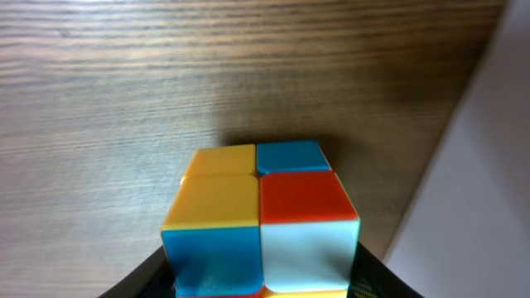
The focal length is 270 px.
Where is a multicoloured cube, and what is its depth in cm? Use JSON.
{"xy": [260, 228], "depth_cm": 6.9}
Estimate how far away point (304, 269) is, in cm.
7.4
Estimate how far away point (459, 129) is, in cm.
12.6
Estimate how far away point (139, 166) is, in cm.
13.4
